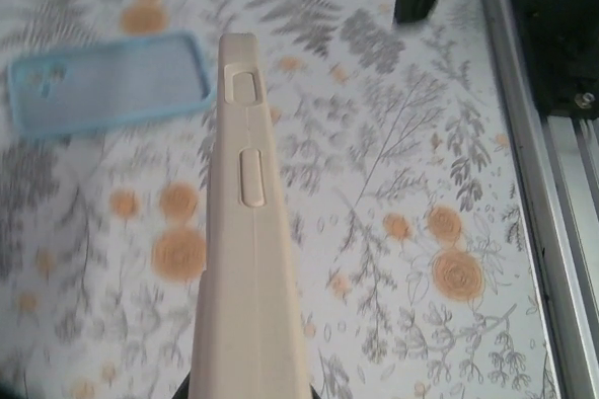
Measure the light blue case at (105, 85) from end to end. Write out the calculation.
Physical span ≈ 15.8 cm
Edge pixels: (11, 102), (207, 68)
Span in the image = sqrt((207 - 11)^2 + (102 - 68)^2) = 199 px
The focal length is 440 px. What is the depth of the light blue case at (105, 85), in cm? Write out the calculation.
Distance from the camera = focal length * physical span / span in the image = 440 * 15.8 / 199 = 34.9 cm
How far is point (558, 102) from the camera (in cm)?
37.6
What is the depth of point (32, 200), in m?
0.312
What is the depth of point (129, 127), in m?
0.341
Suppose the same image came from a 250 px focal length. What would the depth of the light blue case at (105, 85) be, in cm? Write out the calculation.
Distance from the camera = focal length * physical span / span in the image = 250 * 15.8 / 199 = 19.8 cm
